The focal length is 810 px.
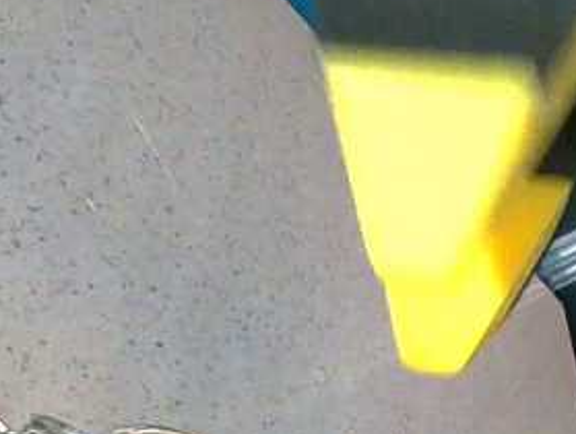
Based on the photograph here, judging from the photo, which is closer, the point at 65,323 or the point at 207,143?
the point at 65,323

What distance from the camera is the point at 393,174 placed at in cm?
12.9

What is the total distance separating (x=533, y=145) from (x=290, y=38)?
0.52m

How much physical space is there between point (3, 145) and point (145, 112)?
102 millimetres

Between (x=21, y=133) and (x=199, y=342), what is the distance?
11.9cm

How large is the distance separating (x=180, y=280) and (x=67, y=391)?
0.314ft

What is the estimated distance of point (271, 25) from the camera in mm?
623

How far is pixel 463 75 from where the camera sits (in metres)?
0.12

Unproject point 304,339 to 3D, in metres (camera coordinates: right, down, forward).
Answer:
(0.010, 0.069, 0.450)

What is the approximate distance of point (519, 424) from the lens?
2.055 ft

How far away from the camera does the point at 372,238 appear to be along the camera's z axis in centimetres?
13.4

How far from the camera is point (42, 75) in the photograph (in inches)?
15.41

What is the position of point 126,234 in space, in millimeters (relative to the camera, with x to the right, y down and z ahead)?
(-72, 9, 382)

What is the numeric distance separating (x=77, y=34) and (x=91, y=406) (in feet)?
0.66

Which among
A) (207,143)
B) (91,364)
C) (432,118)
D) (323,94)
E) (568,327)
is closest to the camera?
(432,118)

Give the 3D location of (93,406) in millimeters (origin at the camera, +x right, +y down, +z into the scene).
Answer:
(-74, 73, 318)

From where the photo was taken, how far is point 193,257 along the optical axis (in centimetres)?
41.1

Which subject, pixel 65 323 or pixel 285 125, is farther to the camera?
pixel 285 125

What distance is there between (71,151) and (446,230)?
0.28 metres

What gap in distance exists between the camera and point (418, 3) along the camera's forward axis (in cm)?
12.8

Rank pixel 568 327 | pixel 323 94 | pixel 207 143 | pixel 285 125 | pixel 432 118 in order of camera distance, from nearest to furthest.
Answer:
1. pixel 432 118
2. pixel 207 143
3. pixel 285 125
4. pixel 323 94
5. pixel 568 327

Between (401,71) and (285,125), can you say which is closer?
(401,71)

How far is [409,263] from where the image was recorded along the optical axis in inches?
5.25
